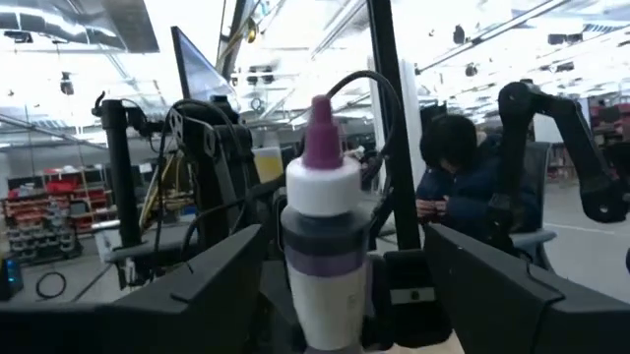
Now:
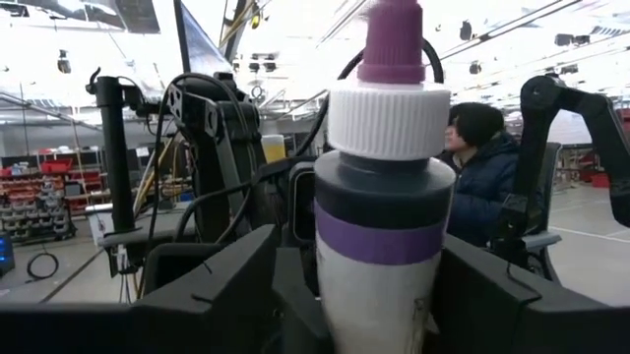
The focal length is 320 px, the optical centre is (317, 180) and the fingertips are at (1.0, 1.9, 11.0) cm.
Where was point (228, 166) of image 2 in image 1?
[226, 183]
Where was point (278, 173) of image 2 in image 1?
[267, 193]
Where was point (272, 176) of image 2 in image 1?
[262, 196]
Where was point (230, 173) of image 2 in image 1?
[228, 189]
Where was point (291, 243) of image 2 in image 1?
[277, 255]
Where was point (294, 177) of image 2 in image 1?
[277, 201]
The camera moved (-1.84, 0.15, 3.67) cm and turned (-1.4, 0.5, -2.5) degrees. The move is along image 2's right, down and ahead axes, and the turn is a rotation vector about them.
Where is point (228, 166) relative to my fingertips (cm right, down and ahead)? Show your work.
Match in image 1: (226, 183)
Lens distortion: small
With the camera's turn undone = (226, 183) rotated by (1.4, -0.5, 2.5) degrees = (223, 171)
Parallax in x = 223 - 228 = -5 px, too small to triangulate
Estimated depth ≈ 32.8 cm
Right of the camera = (x - centre x) * depth / focal length = (228 - 317) * 32.8 / 320 = -9.1 cm
Down from the camera = (y - centre y) * depth / focal length = (166 - 180) * 32.8 / 320 = -1.4 cm
From the fingertips = (right, down, depth) - fingertips = (-9.1, -1.4, 32.8) - (1.0, 1.9, 11.0) = (-10.1, -3.3, 21.8) cm
Between the fingers? no
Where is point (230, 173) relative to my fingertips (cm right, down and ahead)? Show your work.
Match in image 1: (228, 189)
Lens distortion: small
With the camera's turn undone = (228, 189) rotated by (1.4, -0.5, 2.5) degrees = (225, 177)
Parallax in x = 225 - 230 = -5 px, too small to triangulate
Estimated depth ≈ 32.6 cm
Right of the camera = (x - centre x) * depth / focal length = (230 - 317) * 32.6 / 320 = -8.9 cm
Down from the camera = (y - centre y) * depth / focal length = (173 - 180) * 32.6 / 320 = -0.7 cm
From the fingertips = (right, down, depth) - fingertips = (-8.9, -0.7, 32.6) - (1.0, 1.9, 11.0) = (-9.9, -2.6, 21.6) cm
Between the fingers? no
